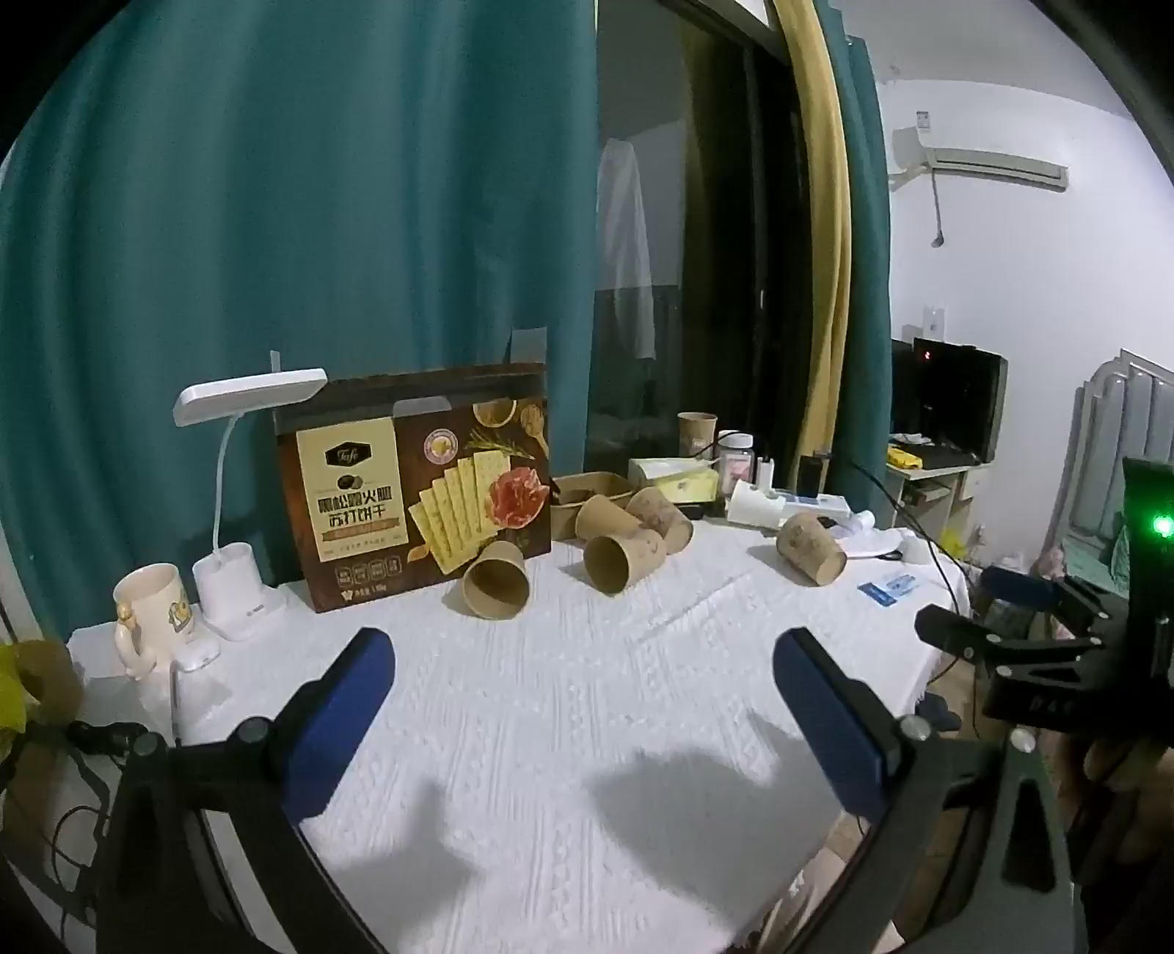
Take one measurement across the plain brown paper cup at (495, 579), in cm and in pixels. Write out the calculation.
Actual size: about 8.0 cm
Edge pixels: (474, 562), (525, 604)
Size in the image = sqrt((525 - 474)^2 + (604 - 562)^2) = 66 px
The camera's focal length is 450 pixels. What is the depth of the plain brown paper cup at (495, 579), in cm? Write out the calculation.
Depth = focal length * actual size / size in the image = 450 * 8.0 / 66 = 54.5 cm
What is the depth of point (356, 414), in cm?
43.8
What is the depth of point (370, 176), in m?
0.426
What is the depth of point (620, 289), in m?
1.482
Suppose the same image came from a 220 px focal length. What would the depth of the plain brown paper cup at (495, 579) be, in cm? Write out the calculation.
Depth = focal length * actual size / size in the image = 220 * 8.0 / 66 = 26.7 cm
